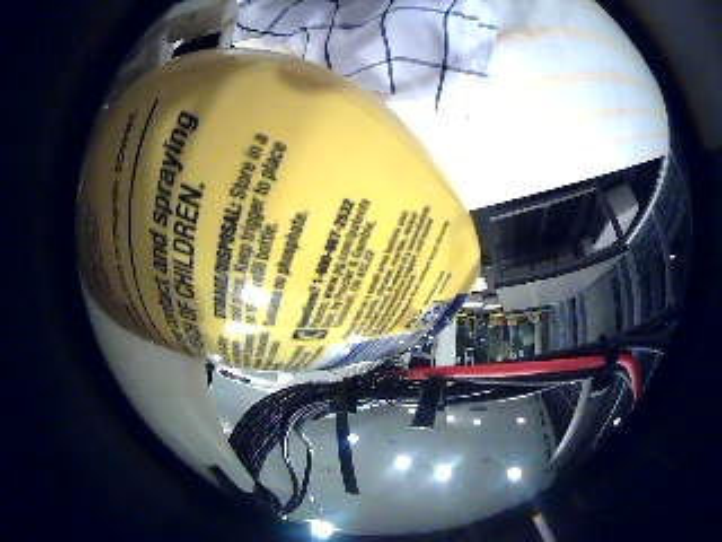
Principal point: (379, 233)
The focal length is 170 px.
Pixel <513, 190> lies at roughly 10.4 inches from the camera.
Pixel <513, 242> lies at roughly 65.8 inches from the camera.
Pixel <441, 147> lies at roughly 9.1 inches from the camera.
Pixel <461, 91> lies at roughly 5.1 inches from the camera.
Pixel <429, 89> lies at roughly 5.7 inches from the camera.
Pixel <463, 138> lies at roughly 8.3 inches from the camera.
